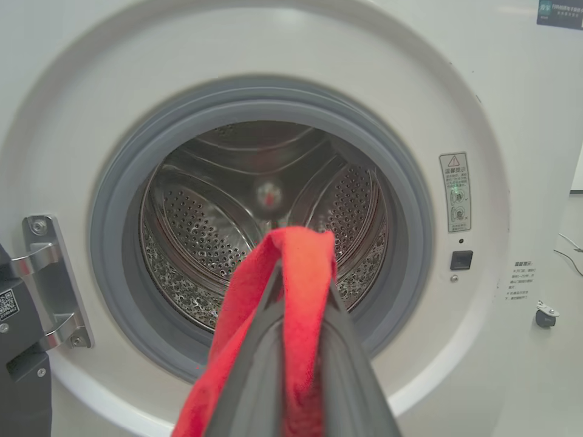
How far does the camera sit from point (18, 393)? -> ~21.6 centimetres
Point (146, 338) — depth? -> ~30.2 centimetres
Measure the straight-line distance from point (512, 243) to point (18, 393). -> ~42.9 centimetres
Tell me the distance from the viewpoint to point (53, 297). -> ~25.8 centimetres
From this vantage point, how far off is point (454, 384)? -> ~32.8 centimetres
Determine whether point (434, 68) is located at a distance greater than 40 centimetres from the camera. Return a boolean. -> false
